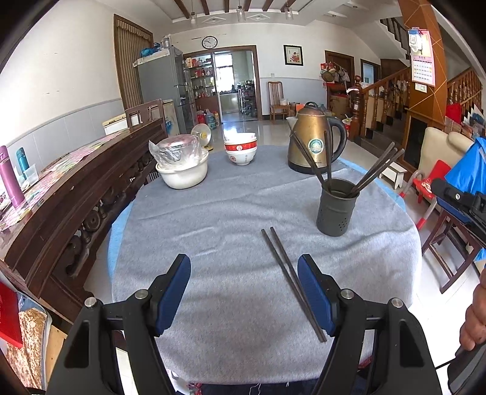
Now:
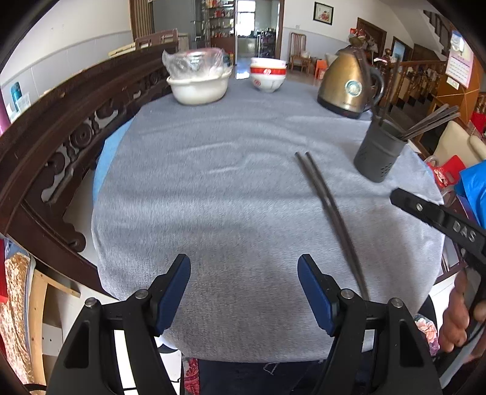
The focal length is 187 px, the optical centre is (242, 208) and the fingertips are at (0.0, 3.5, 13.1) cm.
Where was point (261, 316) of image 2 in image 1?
[234, 353]
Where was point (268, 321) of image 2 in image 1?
[239, 357]
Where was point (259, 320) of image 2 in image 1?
[233, 356]
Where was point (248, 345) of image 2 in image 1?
[225, 372]
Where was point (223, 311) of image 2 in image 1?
[209, 352]
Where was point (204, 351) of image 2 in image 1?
[197, 376]
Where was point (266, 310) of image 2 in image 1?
[238, 349]
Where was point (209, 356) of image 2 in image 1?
[200, 379]
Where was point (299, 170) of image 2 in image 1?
[265, 244]
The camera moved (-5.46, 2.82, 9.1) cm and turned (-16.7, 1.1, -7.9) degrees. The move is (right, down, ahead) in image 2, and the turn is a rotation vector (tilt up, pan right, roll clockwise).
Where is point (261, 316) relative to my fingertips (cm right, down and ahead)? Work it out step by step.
Same point in image 1: (234, 353)
Lens distortion: too large to triangulate
Depth by eye ≈ 15.3 cm
Right of the camera ≈ 1.7 cm
Down from the camera ≈ 10.0 cm
Offset = (right, down, depth) − fingertips = (1.7, 10.0, 15.3) − (0.0, 3.5, 13.1) = (1.7, 6.5, 2.2) cm
Between the fingers? no
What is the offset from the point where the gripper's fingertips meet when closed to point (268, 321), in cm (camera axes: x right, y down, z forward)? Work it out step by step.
Same point in image 1: (239, 357)
Lens distortion: too large to triangulate
Depth by eye ≈ 15.0 cm
Right of the camera ≈ 2.4 cm
Down from the camera ≈ 10.4 cm
Offset = (right, down, depth) − fingertips = (2.4, 10.4, 15.0) − (0.0, 3.5, 13.1) = (2.4, 6.9, 1.9) cm
Between the fingers? no
